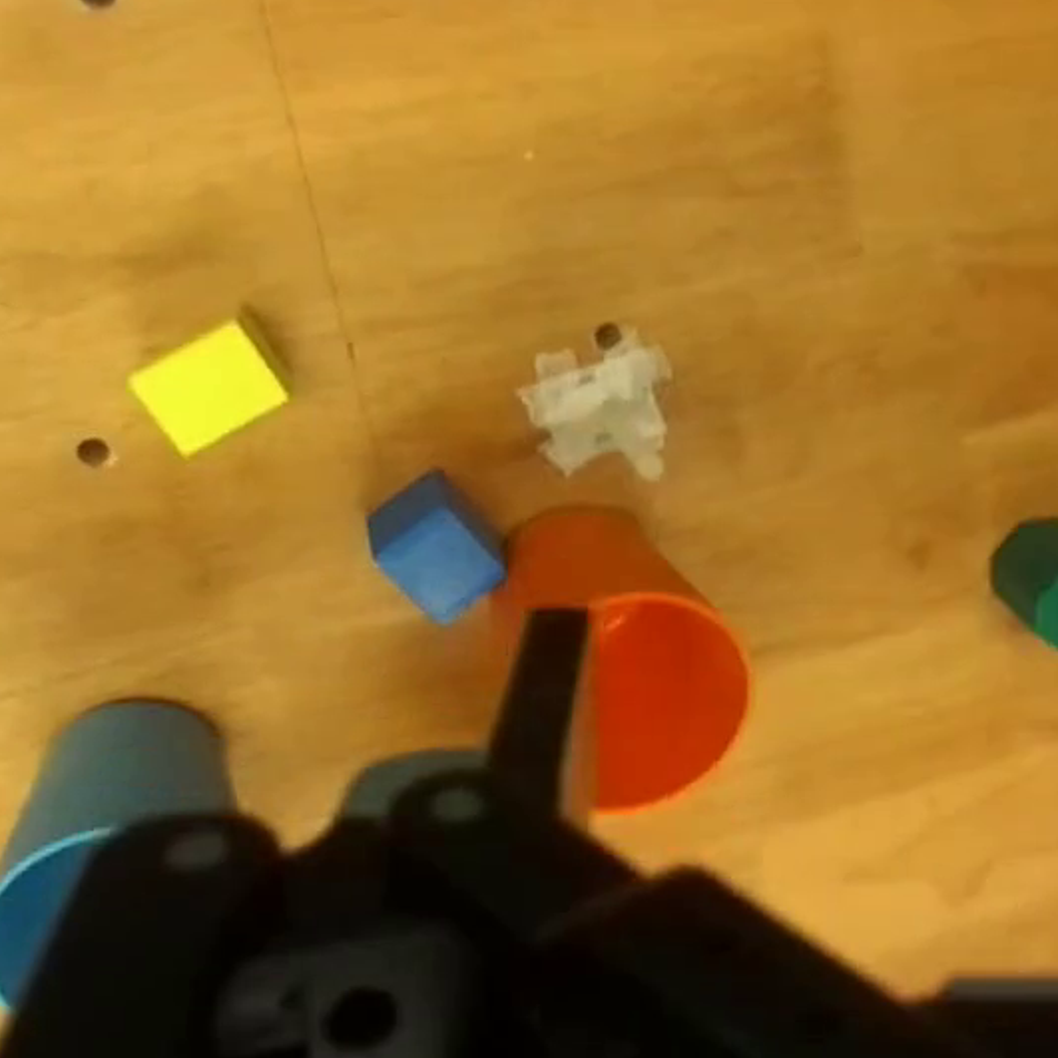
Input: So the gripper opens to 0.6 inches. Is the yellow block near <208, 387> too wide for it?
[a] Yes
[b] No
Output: a
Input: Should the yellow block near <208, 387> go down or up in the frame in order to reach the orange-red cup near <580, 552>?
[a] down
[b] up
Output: a
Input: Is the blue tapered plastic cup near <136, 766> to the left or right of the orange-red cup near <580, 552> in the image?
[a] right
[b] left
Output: b
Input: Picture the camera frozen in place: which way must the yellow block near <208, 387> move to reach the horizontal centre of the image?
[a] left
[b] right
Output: b
